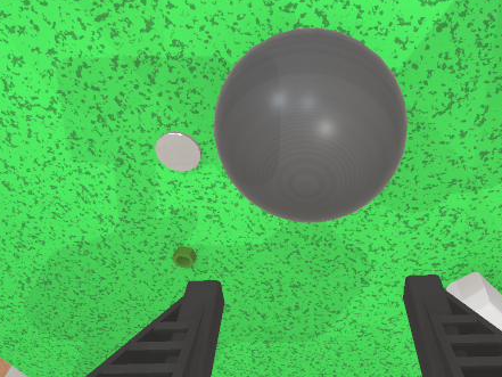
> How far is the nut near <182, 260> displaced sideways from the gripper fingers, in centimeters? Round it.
Left by 6 cm.
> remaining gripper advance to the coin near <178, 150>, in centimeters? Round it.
8 cm.
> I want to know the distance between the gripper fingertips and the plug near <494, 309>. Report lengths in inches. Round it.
5 in.
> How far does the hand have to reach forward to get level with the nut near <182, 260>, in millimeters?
84 mm.
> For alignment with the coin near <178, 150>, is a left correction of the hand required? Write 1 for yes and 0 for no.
1
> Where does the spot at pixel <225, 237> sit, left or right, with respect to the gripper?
Left.
